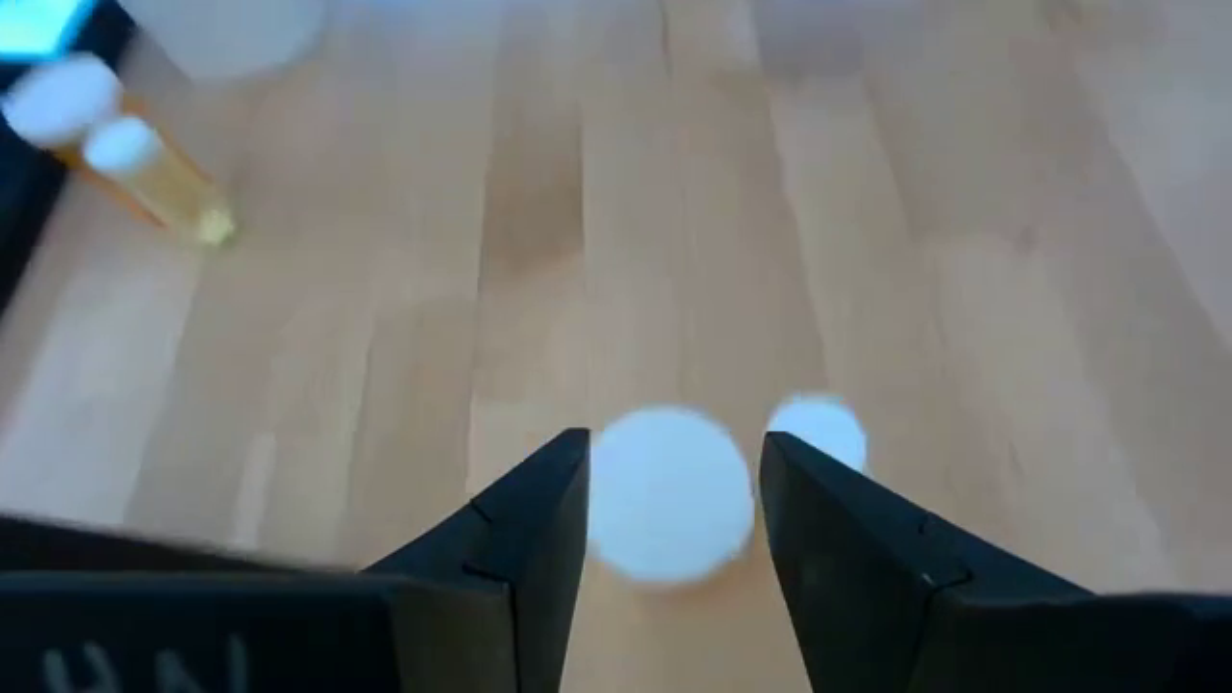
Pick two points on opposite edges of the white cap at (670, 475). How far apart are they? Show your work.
True size ≈ 4.5 cm
Edges: (670, 407), (670, 584)
Apparent size = 584 - 407 = 177 px
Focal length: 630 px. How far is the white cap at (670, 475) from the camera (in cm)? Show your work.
Depth = focal length * true size / apparent size = 630 * 4.5 / 177 = 16.0 cm
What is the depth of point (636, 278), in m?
0.268
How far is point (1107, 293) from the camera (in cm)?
23.8
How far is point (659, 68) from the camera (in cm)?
32.4
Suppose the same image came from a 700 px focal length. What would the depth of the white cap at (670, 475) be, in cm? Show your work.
Depth = focal length * true size / apparent size = 700 * 4.5 / 177 = 17.8 cm
